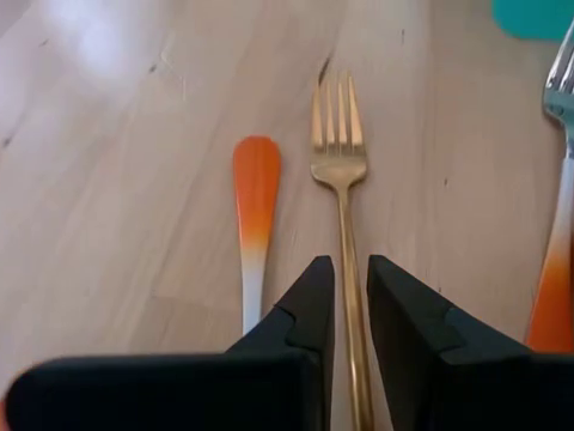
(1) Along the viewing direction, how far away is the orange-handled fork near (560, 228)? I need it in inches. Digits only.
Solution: 5.5
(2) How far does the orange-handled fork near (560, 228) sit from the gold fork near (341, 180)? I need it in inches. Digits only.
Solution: 3.4
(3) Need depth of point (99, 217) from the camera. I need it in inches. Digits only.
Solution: 6.4
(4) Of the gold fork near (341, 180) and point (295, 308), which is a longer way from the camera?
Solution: gold fork near (341, 180)
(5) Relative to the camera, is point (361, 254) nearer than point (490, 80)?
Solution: yes
